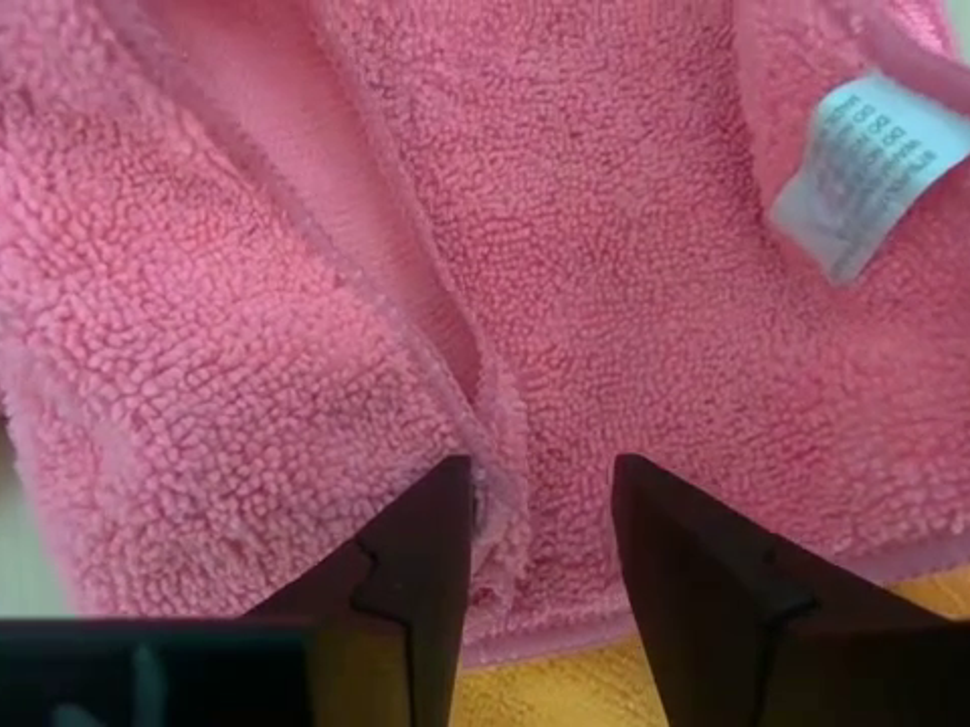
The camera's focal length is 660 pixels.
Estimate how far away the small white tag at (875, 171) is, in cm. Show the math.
Physical size ≈ 2.1 cm
Endpoints: (814, 114), (910, 204)
Apparent size = √((910 - 814)² + (204 - 114)²) = 132 px
Depth = focal length × physical size / apparent size = 660 × 2.1 / 132 = 10.5 cm
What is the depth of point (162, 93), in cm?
10.5
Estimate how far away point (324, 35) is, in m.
0.13
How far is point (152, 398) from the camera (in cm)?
10.0
